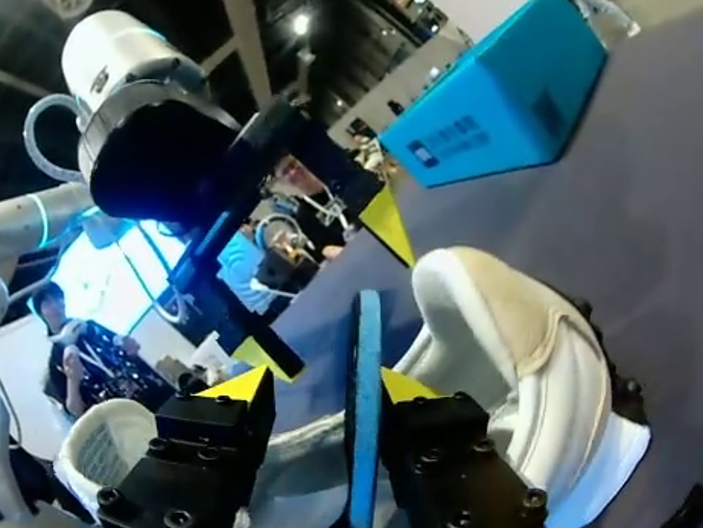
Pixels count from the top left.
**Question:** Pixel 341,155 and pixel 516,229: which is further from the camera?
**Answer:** pixel 516,229

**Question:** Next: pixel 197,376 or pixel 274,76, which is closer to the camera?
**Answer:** pixel 197,376

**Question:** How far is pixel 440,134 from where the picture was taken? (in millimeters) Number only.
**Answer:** 431

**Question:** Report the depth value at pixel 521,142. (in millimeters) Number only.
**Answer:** 312

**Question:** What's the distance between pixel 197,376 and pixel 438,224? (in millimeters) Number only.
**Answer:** 4073

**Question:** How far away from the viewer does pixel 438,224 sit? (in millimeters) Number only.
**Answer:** 449

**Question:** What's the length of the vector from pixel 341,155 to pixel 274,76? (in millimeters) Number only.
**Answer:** 8250

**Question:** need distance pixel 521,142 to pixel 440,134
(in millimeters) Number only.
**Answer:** 144

